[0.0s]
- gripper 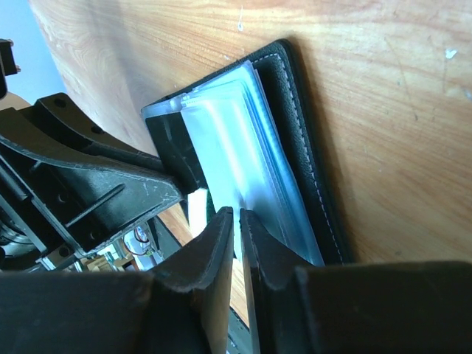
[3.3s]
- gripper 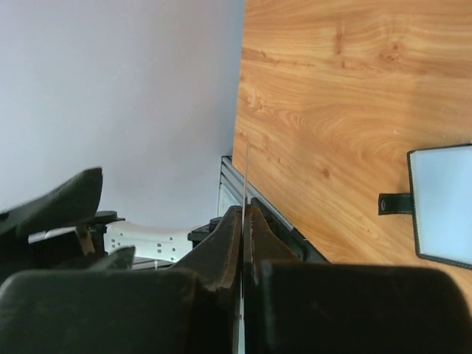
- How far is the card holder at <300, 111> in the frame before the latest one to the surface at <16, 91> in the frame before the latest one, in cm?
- About 67.6 cm apart.
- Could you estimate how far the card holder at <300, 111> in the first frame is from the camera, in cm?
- Maybe 9.6 cm.
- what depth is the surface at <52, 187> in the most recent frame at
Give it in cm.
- It's about 69.4 cm away.
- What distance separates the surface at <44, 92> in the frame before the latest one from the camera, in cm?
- It's roughly 62.5 cm from the lens.
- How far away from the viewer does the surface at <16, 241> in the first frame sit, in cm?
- The depth is 23.9 cm.
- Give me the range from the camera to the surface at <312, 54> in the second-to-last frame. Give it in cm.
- About 8.8 cm.
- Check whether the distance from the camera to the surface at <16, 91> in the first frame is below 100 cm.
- yes
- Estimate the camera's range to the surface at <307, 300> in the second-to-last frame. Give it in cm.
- Approximately 3.4 cm.
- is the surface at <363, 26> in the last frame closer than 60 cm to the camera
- yes
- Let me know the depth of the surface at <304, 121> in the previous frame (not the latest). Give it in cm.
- About 9.7 cm.
